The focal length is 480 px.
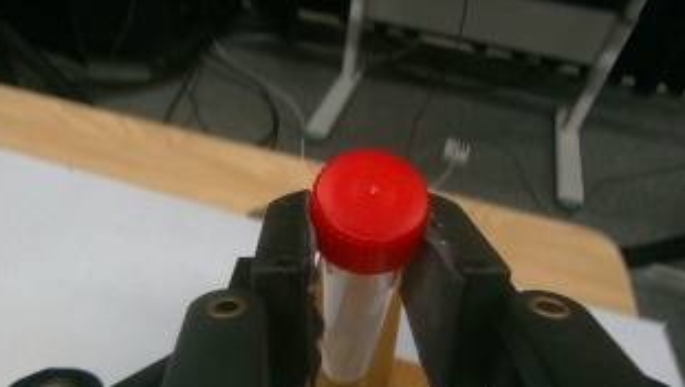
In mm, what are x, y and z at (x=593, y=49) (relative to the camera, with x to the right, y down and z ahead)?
(744, -428, 1480)

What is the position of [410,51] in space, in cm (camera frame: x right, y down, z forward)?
(26.8, -56.5, 194.5)

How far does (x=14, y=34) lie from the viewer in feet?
4.246

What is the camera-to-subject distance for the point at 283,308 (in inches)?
2.85

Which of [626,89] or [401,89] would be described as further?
[626,89]

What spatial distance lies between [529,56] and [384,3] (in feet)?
2.375

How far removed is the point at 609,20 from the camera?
141.5 centimetres

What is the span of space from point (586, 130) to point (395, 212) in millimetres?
1810

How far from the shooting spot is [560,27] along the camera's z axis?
1460mm

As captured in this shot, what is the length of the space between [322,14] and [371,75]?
0.432m

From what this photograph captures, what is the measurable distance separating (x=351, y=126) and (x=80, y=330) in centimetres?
132.9

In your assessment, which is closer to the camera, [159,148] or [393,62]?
[159,148]

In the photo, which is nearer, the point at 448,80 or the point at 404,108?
the point at 404,108

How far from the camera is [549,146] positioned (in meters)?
1.578

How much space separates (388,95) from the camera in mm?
1697

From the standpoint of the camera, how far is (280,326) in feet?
0.239

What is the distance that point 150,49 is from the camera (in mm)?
1487
